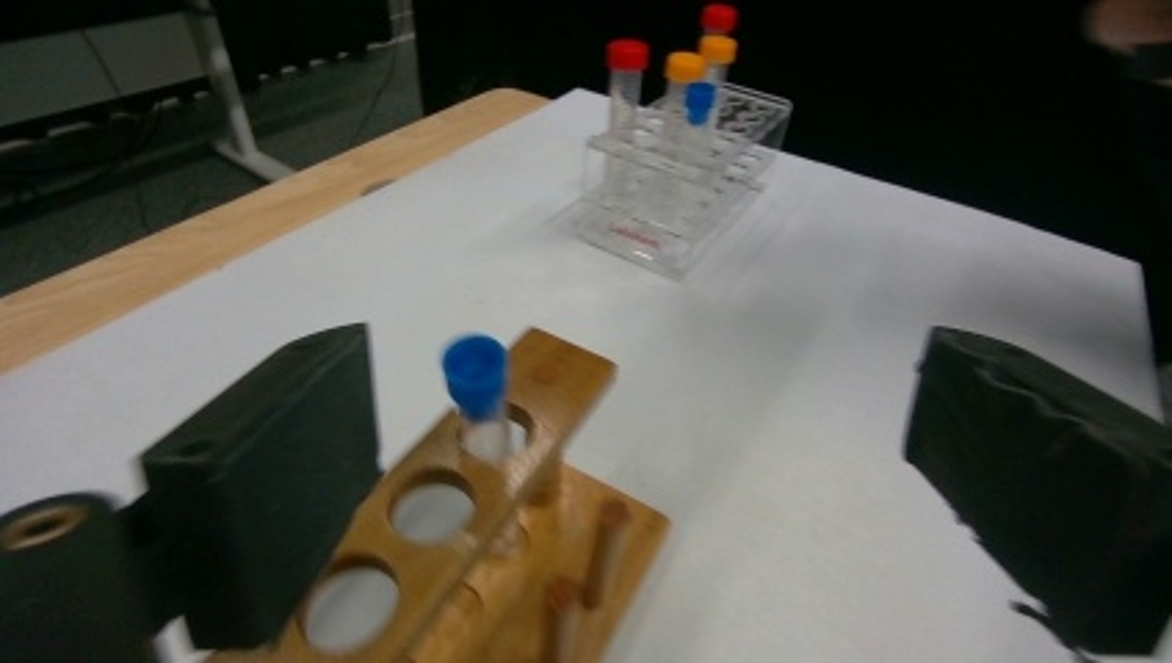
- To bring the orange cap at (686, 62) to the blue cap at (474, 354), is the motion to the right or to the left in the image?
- Left.
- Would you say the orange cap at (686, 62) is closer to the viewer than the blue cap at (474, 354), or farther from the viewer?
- Farther.
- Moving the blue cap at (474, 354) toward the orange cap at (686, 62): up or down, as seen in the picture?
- Up.
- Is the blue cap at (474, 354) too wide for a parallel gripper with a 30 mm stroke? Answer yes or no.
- No.
